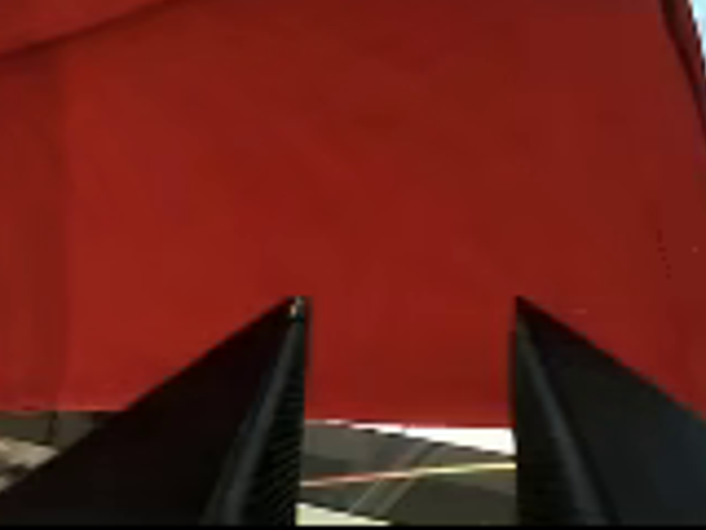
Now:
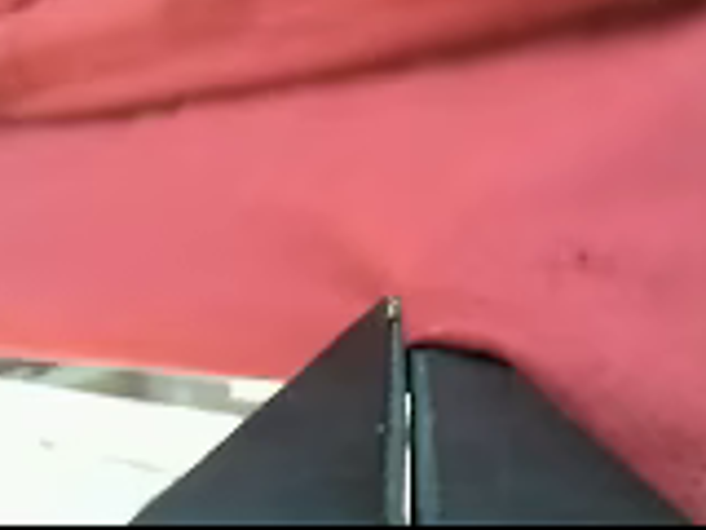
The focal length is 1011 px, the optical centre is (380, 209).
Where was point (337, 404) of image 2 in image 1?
on the gripper
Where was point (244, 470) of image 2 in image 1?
on the gripper
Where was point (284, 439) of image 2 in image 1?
on the gripper
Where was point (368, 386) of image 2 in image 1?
on the gripper
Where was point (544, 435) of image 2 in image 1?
on the gripper
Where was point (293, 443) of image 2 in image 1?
on the gripper
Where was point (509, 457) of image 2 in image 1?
on the gripper
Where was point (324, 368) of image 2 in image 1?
on the gripper
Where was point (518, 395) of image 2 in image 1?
on the gripper
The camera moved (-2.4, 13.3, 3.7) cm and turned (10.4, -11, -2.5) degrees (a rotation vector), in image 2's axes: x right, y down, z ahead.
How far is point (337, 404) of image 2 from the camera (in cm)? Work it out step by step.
In image 1: it moves with the camera, so can't triangulate
Depth by eye ~ 12.3 cm
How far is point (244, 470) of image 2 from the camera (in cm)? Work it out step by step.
In image 1: it moves with the camera, so can't triangulate
Depth by eye ~ 10.6 cm
